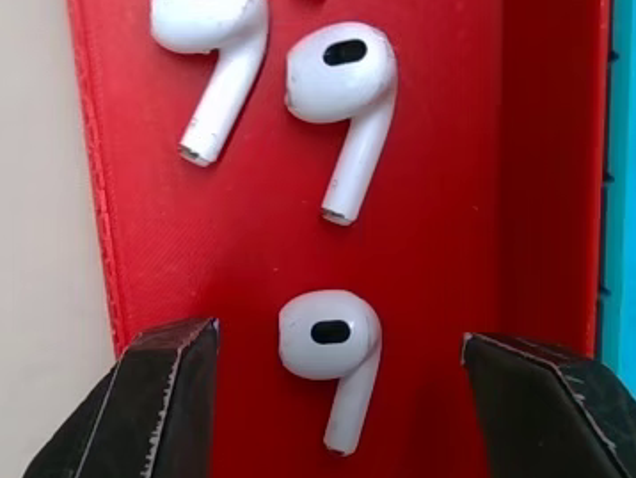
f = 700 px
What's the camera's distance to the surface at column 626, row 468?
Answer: roughly 65 mm
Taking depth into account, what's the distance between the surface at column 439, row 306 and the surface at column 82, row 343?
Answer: roughly 62 mm
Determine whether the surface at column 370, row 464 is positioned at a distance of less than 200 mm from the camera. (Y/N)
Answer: Y
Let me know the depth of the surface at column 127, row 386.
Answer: roughly 72 mm
